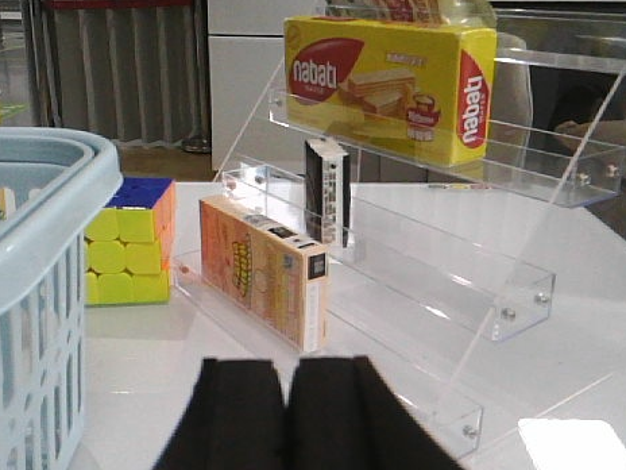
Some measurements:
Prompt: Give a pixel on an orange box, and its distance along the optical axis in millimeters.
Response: (258, 270), 517 mm

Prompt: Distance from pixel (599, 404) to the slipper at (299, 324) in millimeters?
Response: Not in frame.

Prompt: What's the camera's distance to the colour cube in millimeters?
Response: 546 mm.

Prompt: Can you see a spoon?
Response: No.

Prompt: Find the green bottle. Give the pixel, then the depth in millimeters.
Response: Not visible.

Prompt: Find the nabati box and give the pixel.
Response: (400, 69)

